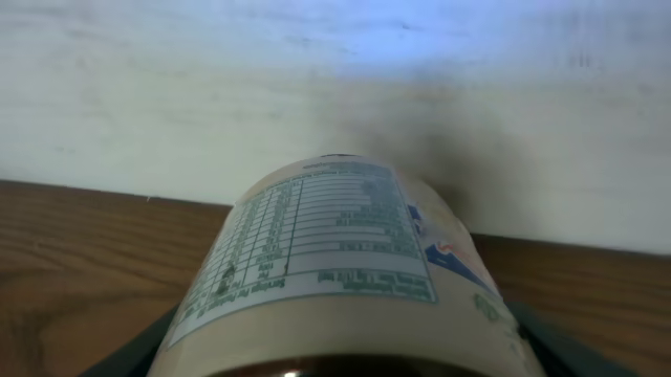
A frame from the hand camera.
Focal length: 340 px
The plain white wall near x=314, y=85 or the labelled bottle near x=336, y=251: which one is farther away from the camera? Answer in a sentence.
Of the two, the plain white wall near x=314, y=85 and the labelled bottle near x=336, y=251, the farther is the plain white wall.
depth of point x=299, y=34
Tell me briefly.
The range from the camera to point x=299, y=34 is 131 mm.
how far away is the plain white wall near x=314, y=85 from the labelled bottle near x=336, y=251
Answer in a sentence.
The Euclidean distance from the labelled bottle near x=336, y=251 to the plain white wall near x=314, y=85 measures 100 mm.
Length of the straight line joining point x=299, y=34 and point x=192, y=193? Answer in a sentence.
Taking depth into account, point x=299, y=34 and point x=192, y=193 are 152 mm apart.
